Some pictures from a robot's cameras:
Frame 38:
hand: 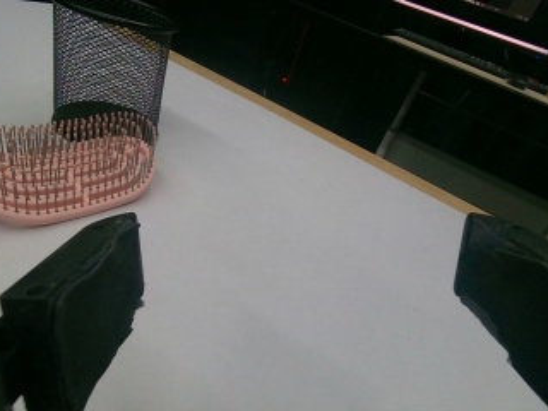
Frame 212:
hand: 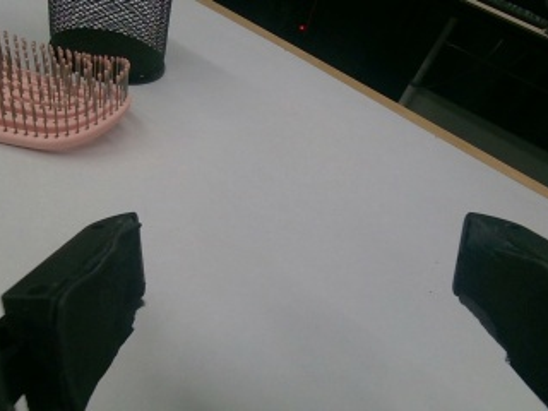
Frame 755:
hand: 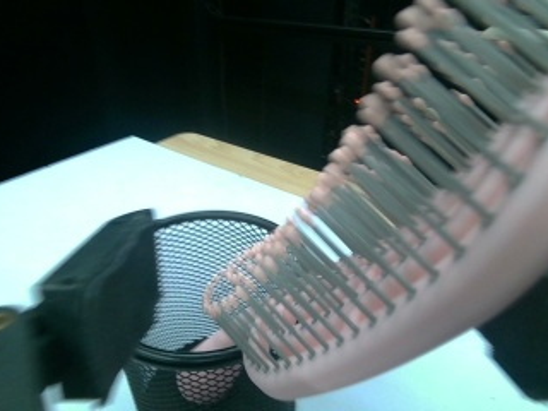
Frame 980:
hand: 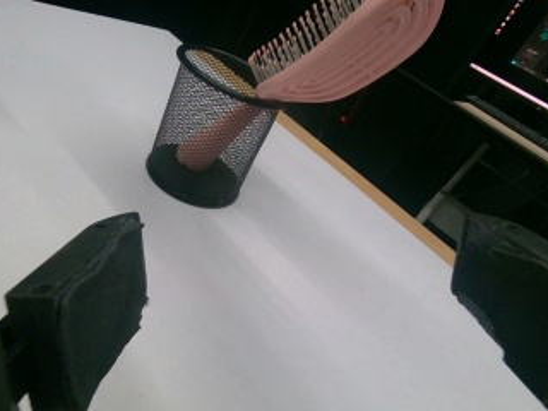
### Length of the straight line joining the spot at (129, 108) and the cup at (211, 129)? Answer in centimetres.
roughly 15.3 centimetres

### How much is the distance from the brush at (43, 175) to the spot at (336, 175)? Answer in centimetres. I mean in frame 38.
roughly 25.9 centimetres

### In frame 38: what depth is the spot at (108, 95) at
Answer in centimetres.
roughly 26.5 centimetres

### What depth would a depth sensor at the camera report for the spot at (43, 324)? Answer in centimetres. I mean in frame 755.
roughly 6.2 centimetres

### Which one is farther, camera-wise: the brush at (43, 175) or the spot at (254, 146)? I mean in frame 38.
the spot at (254, 146)

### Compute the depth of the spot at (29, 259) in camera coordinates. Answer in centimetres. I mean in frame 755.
roughly 30.0 centimetres

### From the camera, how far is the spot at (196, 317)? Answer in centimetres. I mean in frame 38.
roughly 18.9 centimetres

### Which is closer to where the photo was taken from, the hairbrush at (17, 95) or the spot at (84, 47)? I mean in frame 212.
the hairbrush at (17, 95)

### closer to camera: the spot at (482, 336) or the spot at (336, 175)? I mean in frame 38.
the spot at (482, 336)

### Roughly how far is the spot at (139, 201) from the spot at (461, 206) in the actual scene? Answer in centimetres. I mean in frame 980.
roughly 159.7 centimetres

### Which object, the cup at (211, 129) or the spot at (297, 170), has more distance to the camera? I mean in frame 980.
the spot at (297, 170)

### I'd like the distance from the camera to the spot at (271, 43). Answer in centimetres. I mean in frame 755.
roughly 150.1 centimetres

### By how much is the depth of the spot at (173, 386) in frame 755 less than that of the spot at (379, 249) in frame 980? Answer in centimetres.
24.3 centimetres

